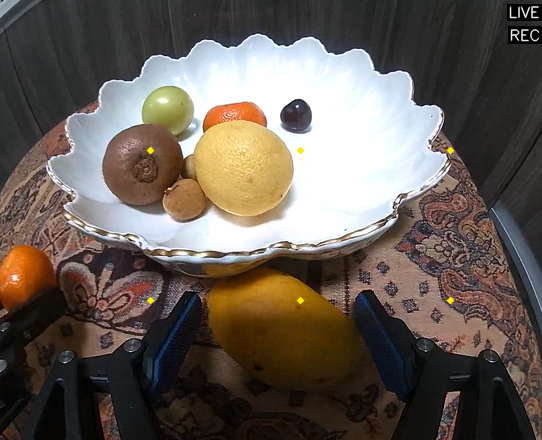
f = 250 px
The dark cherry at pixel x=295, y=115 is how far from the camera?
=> In camera coordinates, the dark cherry at pixel x=295, y=115 has a depth of 20.0 centimeters.
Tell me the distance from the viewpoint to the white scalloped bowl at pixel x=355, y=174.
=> The distance from the camera to the white scalloped bowl at pixel x=355, y=174 is 17.3 centimeters.
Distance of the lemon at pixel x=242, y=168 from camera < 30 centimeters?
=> yes
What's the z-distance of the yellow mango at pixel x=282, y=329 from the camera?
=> The camera sees the yellow mango at pixel x=282, y=329 at a depth of 9.2 centimeters.
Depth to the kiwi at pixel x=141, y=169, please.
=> The camera is separated from the kiwi at pixel x=141, y=169 by 12.7 centimeters.
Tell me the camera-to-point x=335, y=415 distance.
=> Measured from the camera, point x=335, y=415 is 9.2 centimeters away.
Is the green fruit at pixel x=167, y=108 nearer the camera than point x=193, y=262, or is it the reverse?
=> For the green fruit at pixel x=167, y=108 versus point x=193, y=262, closer to the camera is point x=193, y=262.
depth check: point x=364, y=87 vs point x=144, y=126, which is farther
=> Seen from the camera, of point x=364, y=87 and point x=144, y=126 the further one is point x=364, y=87.
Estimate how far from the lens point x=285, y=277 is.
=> Seen from the camera, point x=285, y=277 lies at a depth of 11.0 centimeters.
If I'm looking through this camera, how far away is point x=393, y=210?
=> In camera coordinates, point x=393, y=210 has a depth of 8.9 centimeters.
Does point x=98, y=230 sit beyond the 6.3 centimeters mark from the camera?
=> yes
